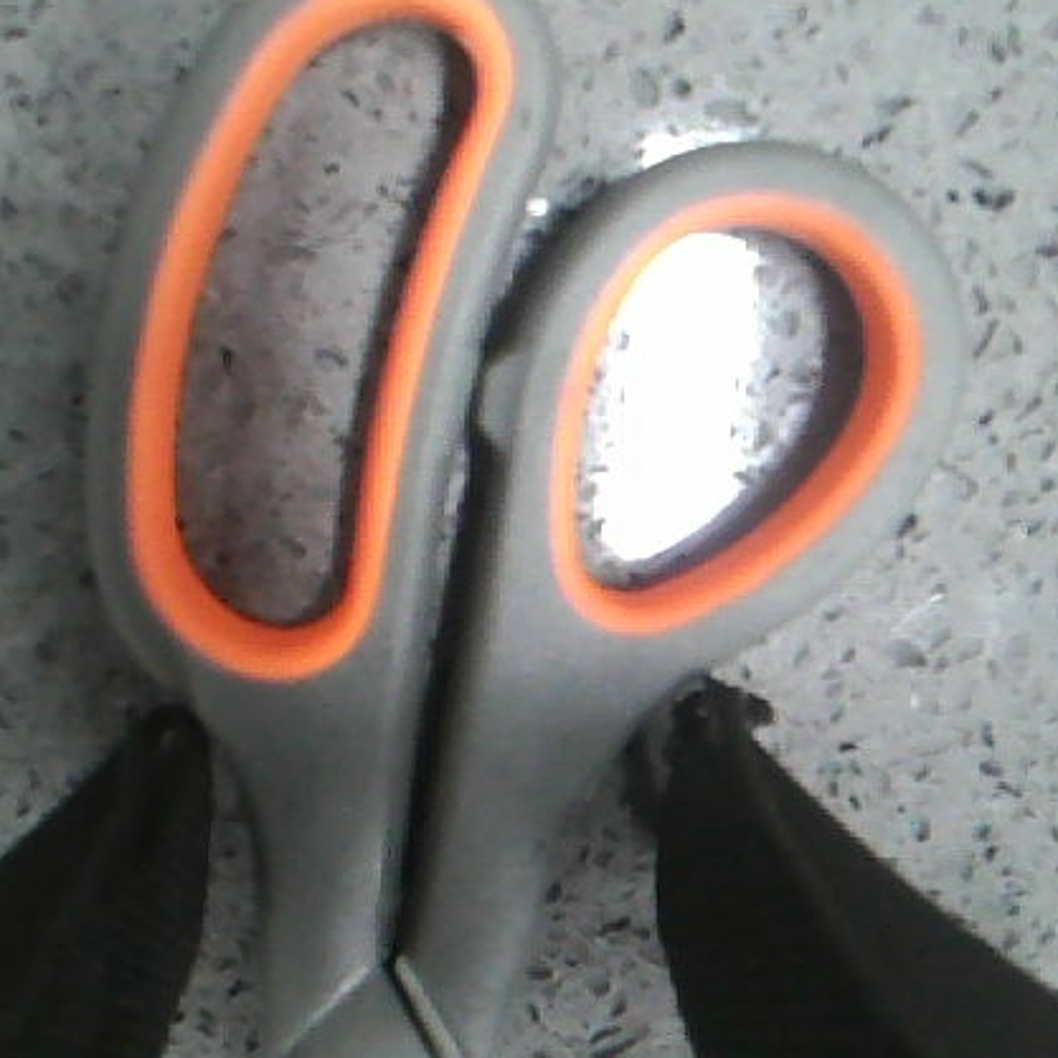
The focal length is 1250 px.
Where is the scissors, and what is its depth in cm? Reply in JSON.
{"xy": [412, 752], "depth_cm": 12.1}
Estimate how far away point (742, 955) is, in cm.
9.4
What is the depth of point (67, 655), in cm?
12.7
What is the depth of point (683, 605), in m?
0.118
